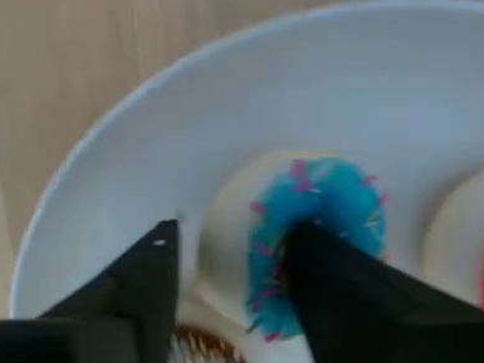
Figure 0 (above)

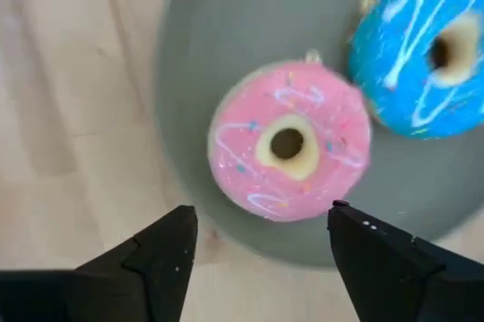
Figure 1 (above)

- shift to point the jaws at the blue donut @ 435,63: right: 8 cm, then up: 5 cm
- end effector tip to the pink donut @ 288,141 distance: 4 cm
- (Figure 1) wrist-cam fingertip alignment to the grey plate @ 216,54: left: 2 cm, then up: 6 cm
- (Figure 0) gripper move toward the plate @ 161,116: left: 2 cm, then up: 3 cm, then forward: 1 cm
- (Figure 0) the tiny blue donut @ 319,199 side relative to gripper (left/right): right
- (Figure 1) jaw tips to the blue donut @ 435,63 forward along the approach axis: 4 cm
